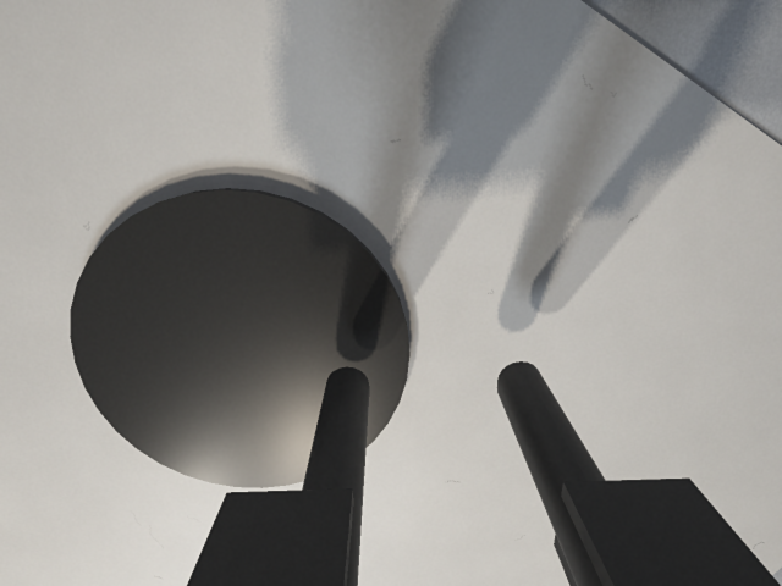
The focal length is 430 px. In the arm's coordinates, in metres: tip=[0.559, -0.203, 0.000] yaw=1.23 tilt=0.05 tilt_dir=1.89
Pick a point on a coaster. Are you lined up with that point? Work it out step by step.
Coaster: pixel (233, 332)
Spot straight below the gripper: (426, 357)
Offset right in the picture ≈ -0.052 m
Offset up in the picture ≈ 0.012 m
Picture right, in the arm's axes = (cos(yaw), sin(yaw)) = (cos(1.23), sin(1.23)) = (0.334, 0.942)
Picture up, in the arm's axes = (-sin(yaw), cos(yaw)) = (-0.942, 0.334)
Move = offset right * picture right + offset up * picture up = -0.052 * (0.334, 0.942) + 0.012 * (-0.942, 0.334) = (-0.029, -0.045) m
New position = tip + move = (0.559, -0.203) + (-0.029, -0.045) = (0.530, -0.248) m
Distance to move = sqrt((-0.029)^2 + (-0.045)^2) = 0.054 m
Lined up (within 0.02 m)? 0.054 >= 0.02, so no
